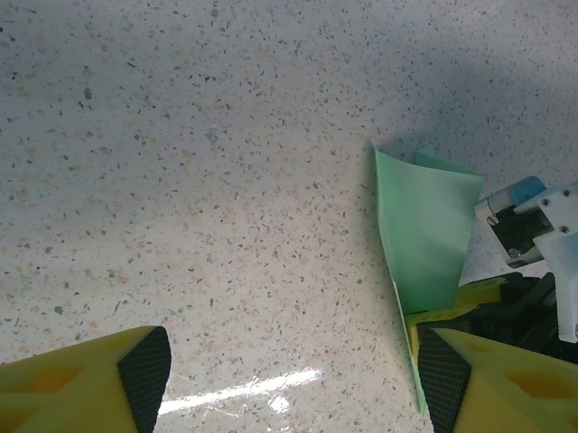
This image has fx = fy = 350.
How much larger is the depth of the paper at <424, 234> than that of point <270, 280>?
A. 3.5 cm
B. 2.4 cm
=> A.
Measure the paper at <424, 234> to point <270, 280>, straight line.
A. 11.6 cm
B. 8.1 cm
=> A.
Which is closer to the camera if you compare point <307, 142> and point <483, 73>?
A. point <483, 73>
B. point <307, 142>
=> B.
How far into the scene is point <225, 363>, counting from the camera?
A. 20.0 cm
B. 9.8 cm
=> A.
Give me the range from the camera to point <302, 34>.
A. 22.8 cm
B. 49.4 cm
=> A.
